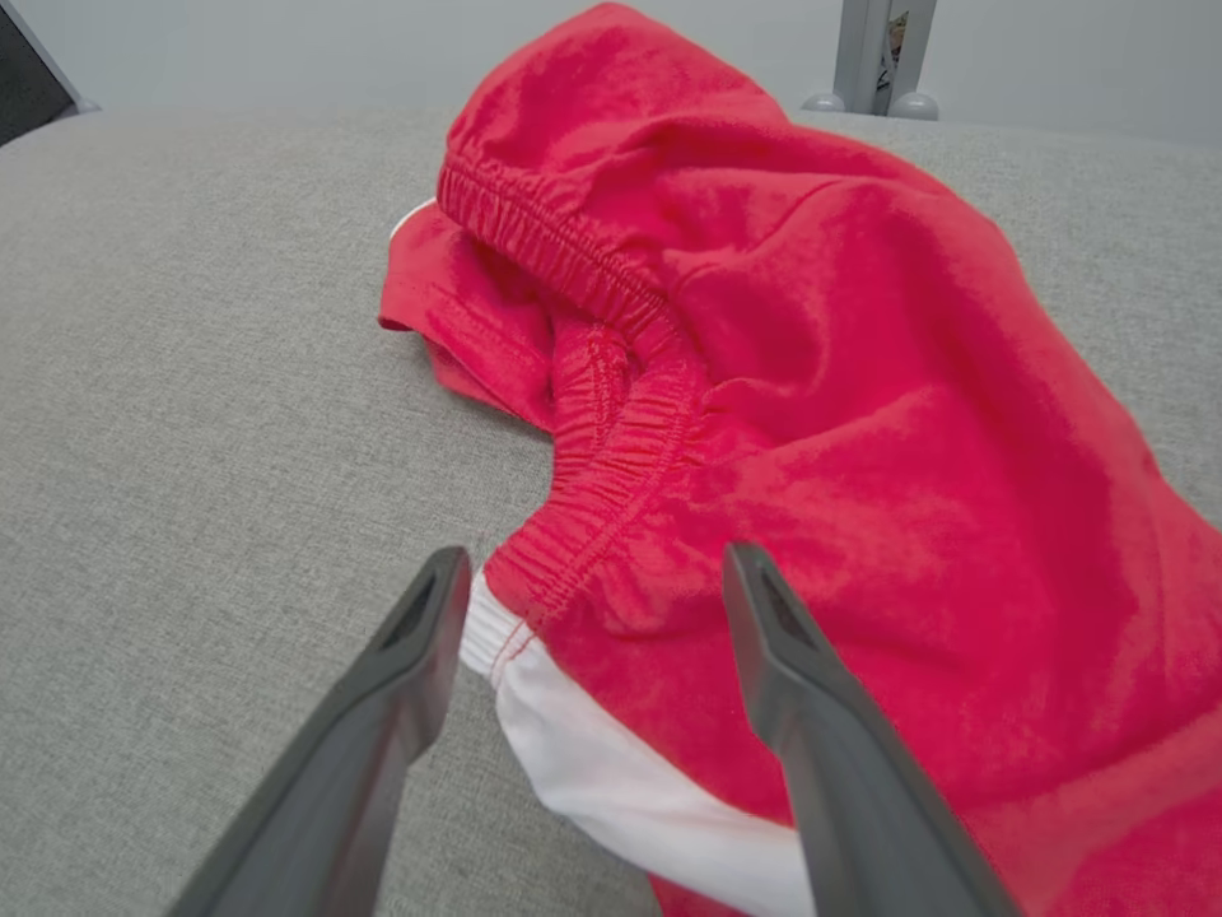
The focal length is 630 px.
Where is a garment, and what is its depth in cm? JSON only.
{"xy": [794, 382], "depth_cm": 14.7}
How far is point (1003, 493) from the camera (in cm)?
13.0
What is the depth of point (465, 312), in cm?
19.2
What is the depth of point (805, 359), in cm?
14.5
